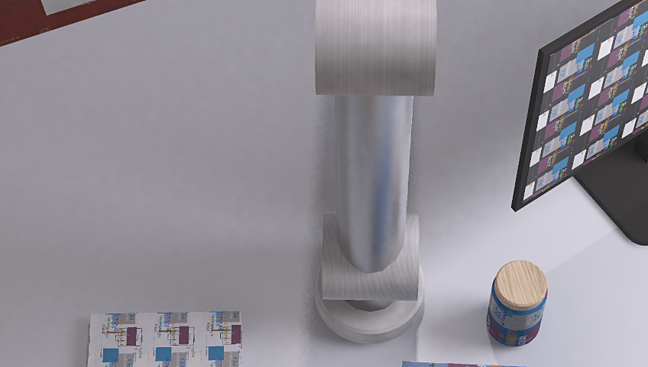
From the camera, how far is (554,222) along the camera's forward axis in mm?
1966

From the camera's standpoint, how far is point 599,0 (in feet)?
7.00

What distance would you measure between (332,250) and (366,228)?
9.7 centimetres

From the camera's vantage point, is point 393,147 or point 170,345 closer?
point 393,147

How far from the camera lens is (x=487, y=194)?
1.99 m

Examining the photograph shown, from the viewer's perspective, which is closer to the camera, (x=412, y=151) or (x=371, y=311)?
(x=371, y=311)

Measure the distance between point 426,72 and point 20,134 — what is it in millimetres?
776

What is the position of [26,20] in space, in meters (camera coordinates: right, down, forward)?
(-0.534, -0.293, 2.876)

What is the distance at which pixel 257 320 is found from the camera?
190.6 centimetres

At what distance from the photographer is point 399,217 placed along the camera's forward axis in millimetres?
1705

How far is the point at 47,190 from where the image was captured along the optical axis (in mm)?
1999

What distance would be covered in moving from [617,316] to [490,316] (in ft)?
0.53

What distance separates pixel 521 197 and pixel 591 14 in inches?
16.61

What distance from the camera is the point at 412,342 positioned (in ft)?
6.20

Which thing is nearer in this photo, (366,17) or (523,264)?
(366,17)

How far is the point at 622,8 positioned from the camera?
5.181ft

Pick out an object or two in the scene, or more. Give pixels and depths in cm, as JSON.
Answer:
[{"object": "jar", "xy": [516, 303], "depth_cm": 178.9}]

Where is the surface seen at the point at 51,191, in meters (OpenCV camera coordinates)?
(-0.340, 0.010, 1.999)
